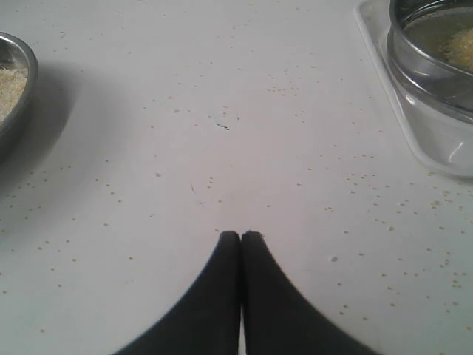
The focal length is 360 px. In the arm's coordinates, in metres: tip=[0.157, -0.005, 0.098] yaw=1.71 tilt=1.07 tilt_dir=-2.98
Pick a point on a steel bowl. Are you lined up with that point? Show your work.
Steel bowl: at (17, 55)
Where the gripper would land if lowered vertically: (242, 351)
Error right in the picture ≈ -0.221 m
Error up in the picture ≈ 0.262 m
Picture right, in the arm's axes = (cos(yaw), sin(yaw)) = (cos(1.71), sin(1.71)) = (-0.139, 0.990)
Picture up, in the arm's axes = (-sin(yaw), cos(yaw)) = (-0.990, -0.139)
Move = error right * picture right + error up * picture up = -0.221 * (-0.139, 0.990) + 0.262 * (-0.990, -0.139) = (-0.229, -0.255) m
New position = tip + move = (0.157, -0.005) + (-0.229, -0.255) = (-0.072, -0.260) m
Distance to move = sqrt((-0.229)^2 + (-0.255)^2) = 0.343 m
Lined up (within 0.02 m)? 0.343 >= 0.02, so no
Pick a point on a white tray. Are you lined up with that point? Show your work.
White tray: at (439, 140)
Where the gripper would land if lowered vertically: (242, 351)
Error right in the picture ≈ 0.160 m
Error up in the picture ≈ 0.154 m
Picture right, in the arm's axes = (cos(yaw), sin(yaw)) = (cos(1.71), sin(1.71)) = (-0.139, 0.990)
Picture up, in the arm's axes = (-sin(yaw), cos(yaw)) = (-0.990, -0.139)
Move = error right * picture right + error up * picture up = 0.160 * (-0.139, 0.990) + 0.154 * (-0.990, -0.139) = (-0.175, 0.137) m
New position = tip + move = (0.157, -0.005) + (-0.175, 0.137) = (-0.018, 0.132) m
Distance to move = sqrt((-0.175)^2 + 0.137^2) = 0.222 m
Lined up (within 0.02 m)? 0.222 >= 0.02, so no
